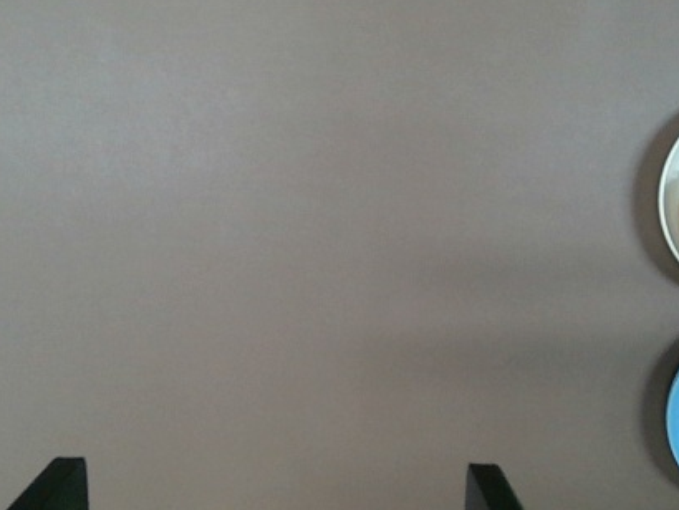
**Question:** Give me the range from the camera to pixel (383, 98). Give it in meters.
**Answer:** ~0.609 meters.

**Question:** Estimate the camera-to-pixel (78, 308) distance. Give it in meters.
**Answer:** ~0.618 meters.

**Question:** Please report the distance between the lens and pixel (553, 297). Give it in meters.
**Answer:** ~0.640 meters.

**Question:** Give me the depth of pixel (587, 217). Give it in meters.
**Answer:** ~0.632 meters.

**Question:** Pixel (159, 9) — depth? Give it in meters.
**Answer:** ~0.589 meters.

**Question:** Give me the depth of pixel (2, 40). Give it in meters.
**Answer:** ~0.585 meters.

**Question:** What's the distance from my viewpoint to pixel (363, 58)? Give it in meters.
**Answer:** ~0.604 meters.

